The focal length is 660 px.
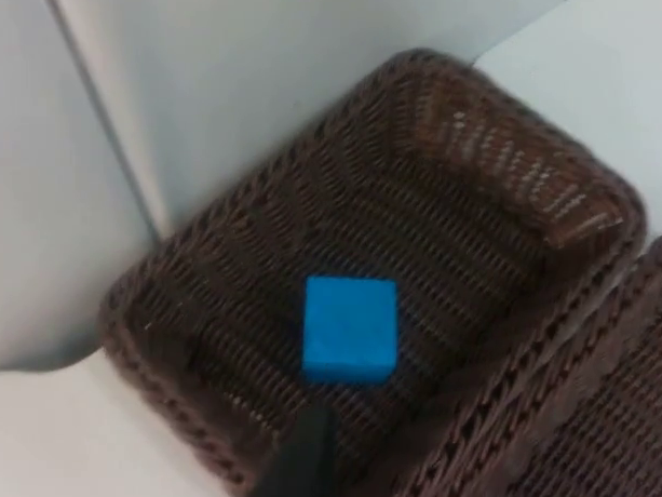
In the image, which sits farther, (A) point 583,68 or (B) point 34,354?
(A) point 583,68

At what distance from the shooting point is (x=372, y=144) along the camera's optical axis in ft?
1.45

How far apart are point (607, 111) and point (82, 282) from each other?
398 millimetres

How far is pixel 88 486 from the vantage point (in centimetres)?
37.8

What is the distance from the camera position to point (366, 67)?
0.42 m

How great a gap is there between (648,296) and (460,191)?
13.6cm

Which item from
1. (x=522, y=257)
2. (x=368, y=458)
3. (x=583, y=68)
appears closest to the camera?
(x=368, y=458)

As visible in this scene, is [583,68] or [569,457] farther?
[583,68]

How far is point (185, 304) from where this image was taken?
0.38 m

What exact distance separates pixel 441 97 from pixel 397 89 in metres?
0.03

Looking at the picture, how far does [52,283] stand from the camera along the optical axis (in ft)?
1.23

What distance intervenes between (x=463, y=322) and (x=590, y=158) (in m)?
0.13

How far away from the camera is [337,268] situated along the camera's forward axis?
0.43m

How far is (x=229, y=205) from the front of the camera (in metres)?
0.38

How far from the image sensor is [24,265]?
1.131 feet

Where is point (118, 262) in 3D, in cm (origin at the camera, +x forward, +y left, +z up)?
(39.8, 12.7, -0.8)

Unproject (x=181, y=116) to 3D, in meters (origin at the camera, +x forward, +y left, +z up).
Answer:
(0.338, 0.075, 0.067)

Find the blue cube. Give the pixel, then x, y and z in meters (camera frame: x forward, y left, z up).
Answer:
(350, 330), at (0.351, -0.010, -0.043)
